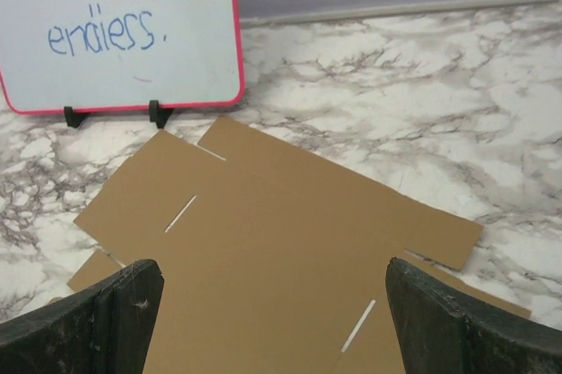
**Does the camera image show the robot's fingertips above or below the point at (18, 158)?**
Below

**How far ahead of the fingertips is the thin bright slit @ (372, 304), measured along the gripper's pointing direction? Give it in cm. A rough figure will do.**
Approx. 10 cm

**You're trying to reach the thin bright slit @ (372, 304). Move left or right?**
Right

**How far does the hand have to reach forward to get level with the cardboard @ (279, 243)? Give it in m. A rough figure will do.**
Approx. 0.18 m

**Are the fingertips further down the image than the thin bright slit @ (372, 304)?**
No

